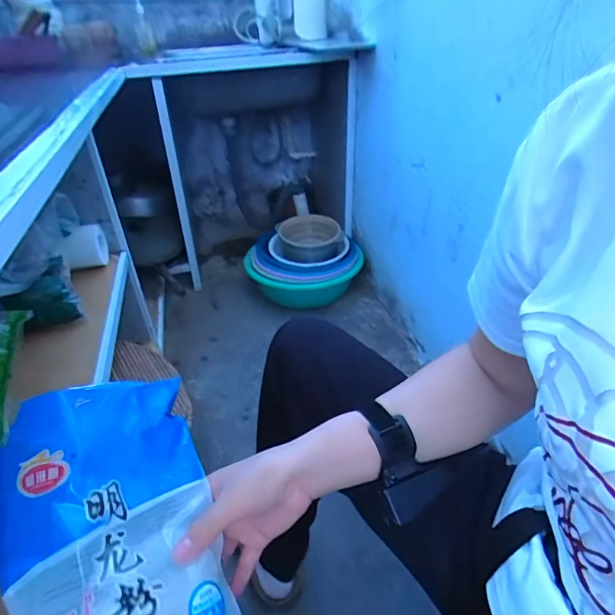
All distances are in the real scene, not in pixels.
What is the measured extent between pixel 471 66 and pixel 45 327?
3.495 feet

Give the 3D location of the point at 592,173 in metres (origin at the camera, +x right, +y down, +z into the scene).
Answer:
(0.135, -0.063, 0.207)

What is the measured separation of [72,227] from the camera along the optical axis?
82.4 centimetres

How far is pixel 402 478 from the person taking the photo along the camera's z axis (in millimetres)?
383

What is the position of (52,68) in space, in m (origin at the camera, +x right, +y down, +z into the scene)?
(-0.815, -0.764, 1.397)

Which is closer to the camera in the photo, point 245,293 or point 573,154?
point 573,154

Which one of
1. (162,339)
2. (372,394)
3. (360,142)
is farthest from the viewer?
(162,339)

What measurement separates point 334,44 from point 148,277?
3.204 feet

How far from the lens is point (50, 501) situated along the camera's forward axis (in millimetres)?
295

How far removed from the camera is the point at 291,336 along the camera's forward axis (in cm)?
64.4

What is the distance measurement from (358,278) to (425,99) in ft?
2.102

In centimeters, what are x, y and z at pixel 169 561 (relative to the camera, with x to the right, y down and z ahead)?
(-10.1, 18.6, 32.0)

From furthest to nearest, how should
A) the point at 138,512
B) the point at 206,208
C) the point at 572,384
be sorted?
the point at 206,208 > the point at 138,512 > the point at 572,384

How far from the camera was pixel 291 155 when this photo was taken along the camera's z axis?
2023 mm

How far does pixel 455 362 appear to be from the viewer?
429mm

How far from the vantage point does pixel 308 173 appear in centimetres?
218.2

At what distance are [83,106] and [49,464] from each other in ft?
2.337

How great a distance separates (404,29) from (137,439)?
3.391 ft

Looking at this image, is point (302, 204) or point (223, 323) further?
point (302, 204)

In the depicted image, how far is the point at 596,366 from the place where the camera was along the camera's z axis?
7.55 inches

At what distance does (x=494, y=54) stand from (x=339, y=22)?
22.36 inches

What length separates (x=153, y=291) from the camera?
4.942 feet
